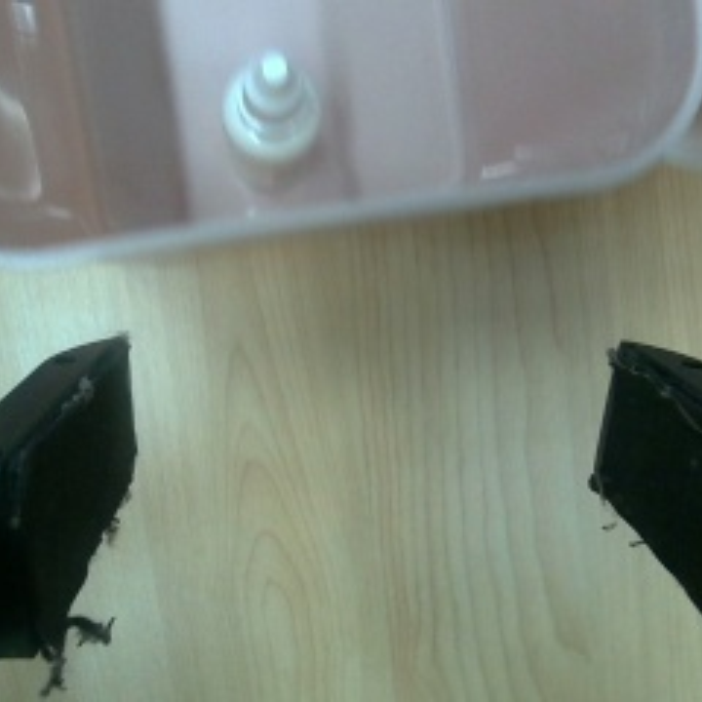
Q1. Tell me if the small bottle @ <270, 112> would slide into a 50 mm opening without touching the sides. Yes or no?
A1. yes

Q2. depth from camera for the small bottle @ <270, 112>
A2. 0.237 m.

